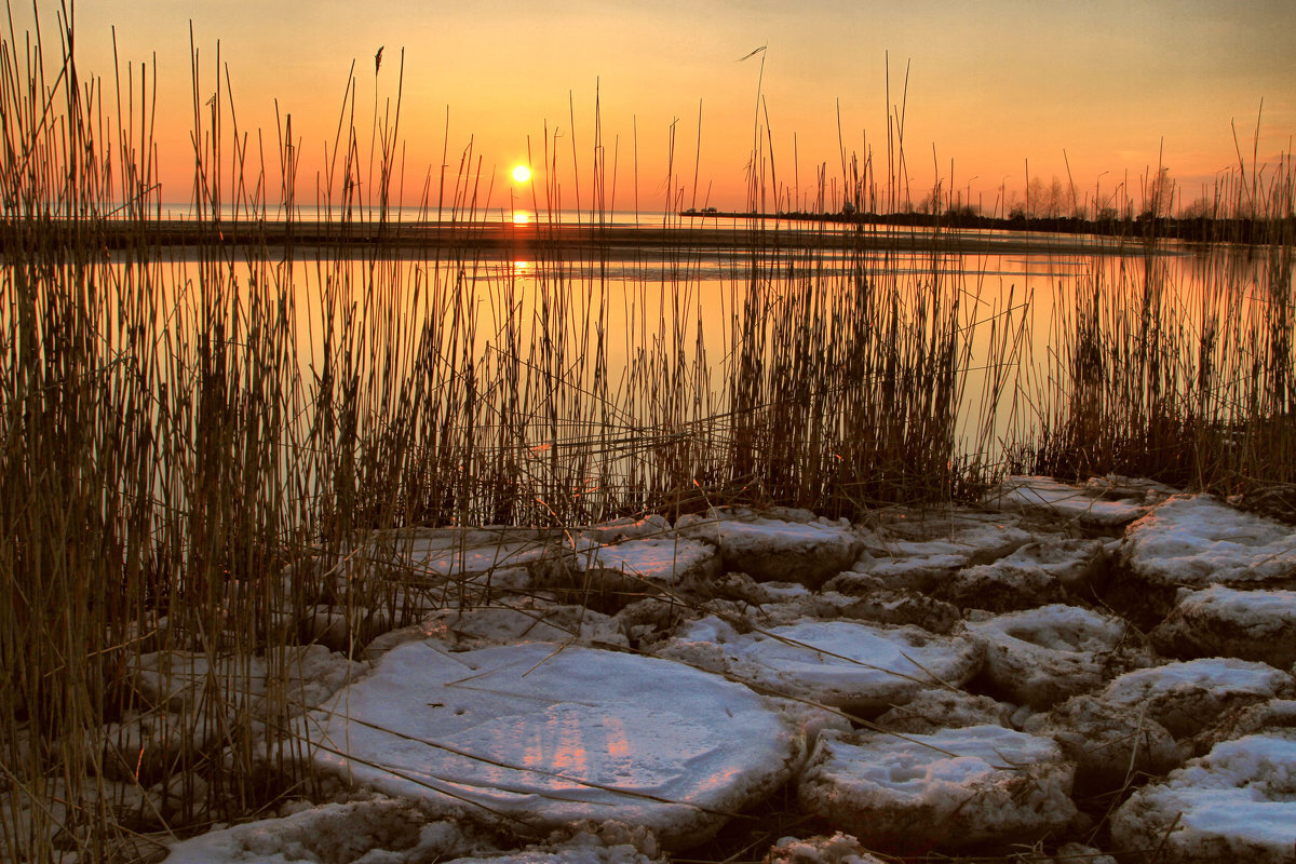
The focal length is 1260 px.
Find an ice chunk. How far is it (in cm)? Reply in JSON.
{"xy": [556, 738], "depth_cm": 310.6}
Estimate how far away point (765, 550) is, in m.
4.122
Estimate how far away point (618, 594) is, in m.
3.798
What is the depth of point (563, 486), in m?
4.592
